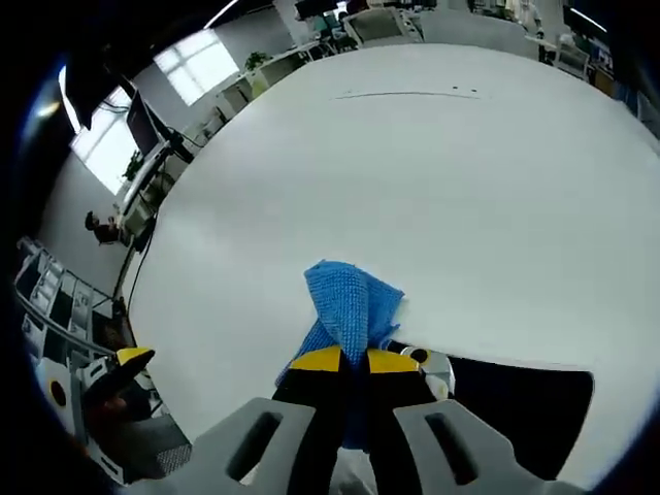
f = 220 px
### Okay, how far behind pixel (199, 340) does pixel (272, 129) sit? No need to be exact.
It's 185 mm farther away.

### Checking: how far is pixel (333, 138) from my camera right now? No need to be exact.
It's 272 mm away.

### How far into the scene is pixel (471, 203), counting from the camera? No need to be exact.
Around 160 mm.

### Which is the more distant of pixel (256, 199) and pixel (421, 323)?
pixel (256, 199)

### How far is pixel (256, 199) to pixel (333, 138)? No need to be exact.
Estimated: 134 mm.

### Along the viewing direction, how far away is pixel (191, 345)? No need to be exact.
Estimated at 186 mm.

